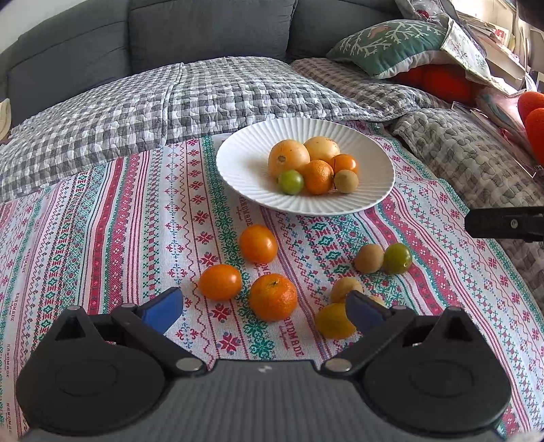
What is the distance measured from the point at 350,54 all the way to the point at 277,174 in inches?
20.55

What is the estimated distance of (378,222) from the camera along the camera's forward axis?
26.4 centimetres

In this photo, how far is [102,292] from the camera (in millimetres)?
206

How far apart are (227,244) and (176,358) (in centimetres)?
18.9

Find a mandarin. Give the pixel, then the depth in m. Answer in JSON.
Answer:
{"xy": [272, 296], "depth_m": 0.181}

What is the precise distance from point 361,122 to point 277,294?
38.0 cm

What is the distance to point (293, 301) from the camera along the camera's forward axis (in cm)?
18.6

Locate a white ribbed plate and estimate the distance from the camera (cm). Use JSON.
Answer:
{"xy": [245, 169], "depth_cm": 29.2}

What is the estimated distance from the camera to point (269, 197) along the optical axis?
0.250 metres

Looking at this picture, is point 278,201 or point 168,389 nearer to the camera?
point 168,389

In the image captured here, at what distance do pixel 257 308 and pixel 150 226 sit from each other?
15.3cm

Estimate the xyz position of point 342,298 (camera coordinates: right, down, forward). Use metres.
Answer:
(0.061, 0.051, 0.187)

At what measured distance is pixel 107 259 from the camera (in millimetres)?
228

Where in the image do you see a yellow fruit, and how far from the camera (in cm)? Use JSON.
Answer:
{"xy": [331, 321], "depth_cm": 17.3}

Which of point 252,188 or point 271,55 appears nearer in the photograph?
point 252,188

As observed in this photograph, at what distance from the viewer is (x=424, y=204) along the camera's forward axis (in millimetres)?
279

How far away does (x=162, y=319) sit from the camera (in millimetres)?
110

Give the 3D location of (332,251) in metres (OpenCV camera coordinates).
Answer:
(0.067, 0.019, 0.244)

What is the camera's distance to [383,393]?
46 mm

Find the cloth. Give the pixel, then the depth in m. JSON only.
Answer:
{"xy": [101, 238], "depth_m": 0.246}

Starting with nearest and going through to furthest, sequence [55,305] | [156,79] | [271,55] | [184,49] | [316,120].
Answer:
1. [55,305]
2. [316,120]
3. [156,79]
4. [184,49]
5. [271,55]

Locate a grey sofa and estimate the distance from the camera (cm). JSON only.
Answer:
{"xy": [203, 30], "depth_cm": 61.9}
